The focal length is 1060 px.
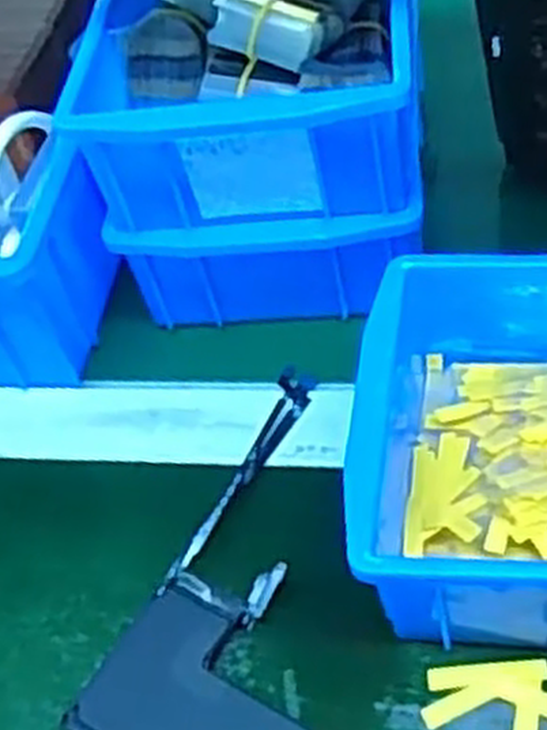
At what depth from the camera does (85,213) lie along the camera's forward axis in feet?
1.555

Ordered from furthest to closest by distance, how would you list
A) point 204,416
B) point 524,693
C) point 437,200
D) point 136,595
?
point 437,200 > point 204,416 > point 136,595 > point 524,693

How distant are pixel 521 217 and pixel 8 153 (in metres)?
0.248

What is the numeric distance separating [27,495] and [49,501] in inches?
0.47

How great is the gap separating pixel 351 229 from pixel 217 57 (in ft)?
0.291

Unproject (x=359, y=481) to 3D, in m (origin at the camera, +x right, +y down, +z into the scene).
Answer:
(0.028, 0.037, 0.339)

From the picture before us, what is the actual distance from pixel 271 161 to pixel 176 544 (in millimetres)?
150

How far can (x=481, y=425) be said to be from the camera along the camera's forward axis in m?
0.389

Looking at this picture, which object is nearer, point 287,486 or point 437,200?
point 287,486

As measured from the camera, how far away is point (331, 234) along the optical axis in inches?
16.78

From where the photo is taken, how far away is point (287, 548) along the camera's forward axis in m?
0.403

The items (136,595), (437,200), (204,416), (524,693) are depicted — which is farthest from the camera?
(437,200)

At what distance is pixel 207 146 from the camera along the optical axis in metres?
0.405

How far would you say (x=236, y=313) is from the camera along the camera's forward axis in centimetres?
47.2

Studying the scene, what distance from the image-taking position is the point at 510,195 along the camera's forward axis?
521mm

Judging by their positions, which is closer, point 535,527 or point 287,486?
point 535,527

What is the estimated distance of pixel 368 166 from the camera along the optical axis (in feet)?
1.311

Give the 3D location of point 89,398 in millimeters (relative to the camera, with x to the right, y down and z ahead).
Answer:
(-82, 15, 475)

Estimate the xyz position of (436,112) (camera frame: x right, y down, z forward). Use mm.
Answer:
(93, -145, 603)

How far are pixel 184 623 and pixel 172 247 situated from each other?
155mm

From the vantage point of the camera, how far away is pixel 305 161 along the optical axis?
401mm

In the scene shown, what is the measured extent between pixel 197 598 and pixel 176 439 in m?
0.081

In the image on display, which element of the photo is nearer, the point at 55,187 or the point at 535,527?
the point at 535,527
